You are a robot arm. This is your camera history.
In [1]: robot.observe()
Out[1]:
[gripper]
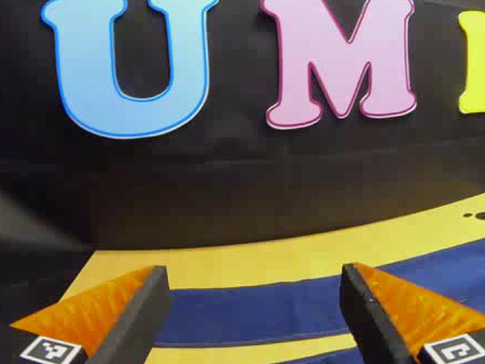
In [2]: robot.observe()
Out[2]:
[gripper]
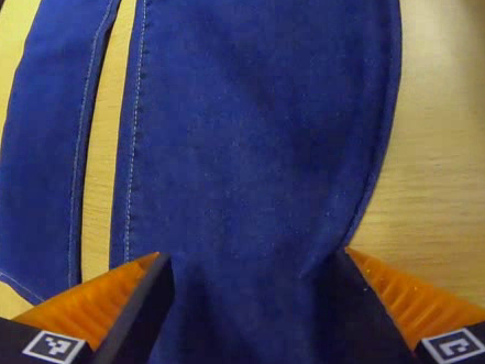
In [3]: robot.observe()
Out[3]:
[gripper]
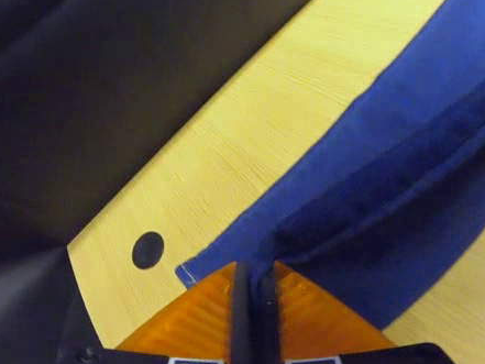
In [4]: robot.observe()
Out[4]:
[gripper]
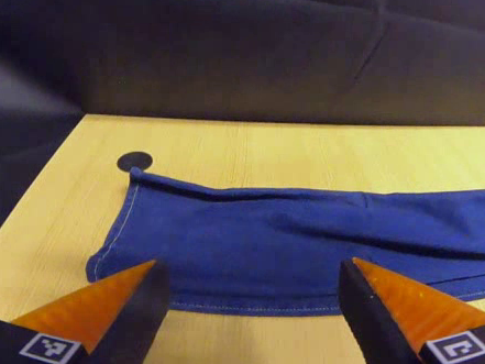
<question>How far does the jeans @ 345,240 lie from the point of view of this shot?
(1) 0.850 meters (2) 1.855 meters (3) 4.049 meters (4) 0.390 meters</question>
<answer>(4)</answer>
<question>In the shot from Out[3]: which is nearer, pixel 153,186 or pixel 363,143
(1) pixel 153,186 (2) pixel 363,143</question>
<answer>(2)</answer>
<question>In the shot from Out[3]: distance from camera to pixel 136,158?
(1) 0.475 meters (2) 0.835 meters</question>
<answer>(1)</answer>
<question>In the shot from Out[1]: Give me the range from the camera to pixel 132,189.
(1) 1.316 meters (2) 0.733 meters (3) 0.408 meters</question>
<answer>(2)</answer>
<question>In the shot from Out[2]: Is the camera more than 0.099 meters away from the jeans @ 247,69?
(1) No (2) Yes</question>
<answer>(2)</answer>
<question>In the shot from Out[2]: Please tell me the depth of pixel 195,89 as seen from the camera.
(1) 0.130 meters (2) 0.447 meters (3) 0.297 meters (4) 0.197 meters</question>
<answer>(4)</answer>
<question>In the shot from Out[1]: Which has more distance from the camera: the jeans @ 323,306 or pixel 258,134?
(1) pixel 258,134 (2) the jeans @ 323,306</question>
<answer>(1)</answer>
